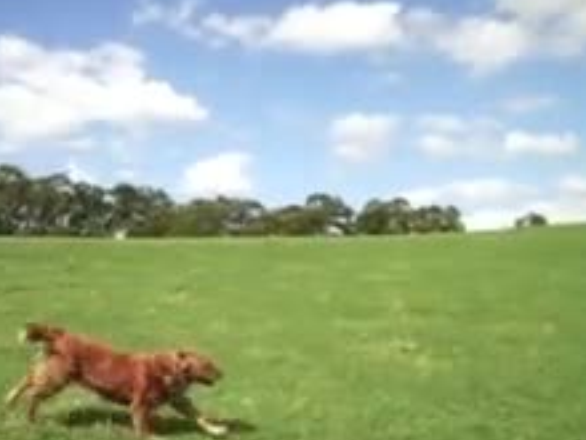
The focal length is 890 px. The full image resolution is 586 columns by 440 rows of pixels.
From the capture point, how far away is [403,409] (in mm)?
16009

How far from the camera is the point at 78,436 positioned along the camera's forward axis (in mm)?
13035

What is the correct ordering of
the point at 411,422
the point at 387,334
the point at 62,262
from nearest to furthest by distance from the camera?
the point at 411,422 < the point at 387,334 < the point at 62,262

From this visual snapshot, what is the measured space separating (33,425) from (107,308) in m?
13.0

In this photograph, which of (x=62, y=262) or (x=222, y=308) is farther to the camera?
(x=62, y=262)

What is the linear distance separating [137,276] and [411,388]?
18.2 meters

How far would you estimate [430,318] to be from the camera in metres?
26.1

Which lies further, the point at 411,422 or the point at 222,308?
the point at 222,308

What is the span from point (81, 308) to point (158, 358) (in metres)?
13.1

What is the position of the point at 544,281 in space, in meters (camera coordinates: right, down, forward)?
(9.17, 2.33, 34.15)

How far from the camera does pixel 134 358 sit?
1351 centimetres

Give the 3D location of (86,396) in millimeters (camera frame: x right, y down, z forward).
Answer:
(-3671, 3125, 15421)

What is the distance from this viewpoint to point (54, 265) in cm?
3607

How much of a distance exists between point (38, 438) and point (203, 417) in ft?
9.40

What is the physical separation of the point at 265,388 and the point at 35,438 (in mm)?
5611

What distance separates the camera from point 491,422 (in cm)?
1549

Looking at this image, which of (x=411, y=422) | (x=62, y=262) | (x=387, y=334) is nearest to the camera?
(x=411, y=422)

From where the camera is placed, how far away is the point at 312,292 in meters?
31.6

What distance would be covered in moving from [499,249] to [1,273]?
83.0ft

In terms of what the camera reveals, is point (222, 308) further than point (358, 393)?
Yes

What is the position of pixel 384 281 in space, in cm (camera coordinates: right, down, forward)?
(342, 239, 3468)

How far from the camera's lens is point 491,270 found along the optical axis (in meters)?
37.4

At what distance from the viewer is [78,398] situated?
1519 cm
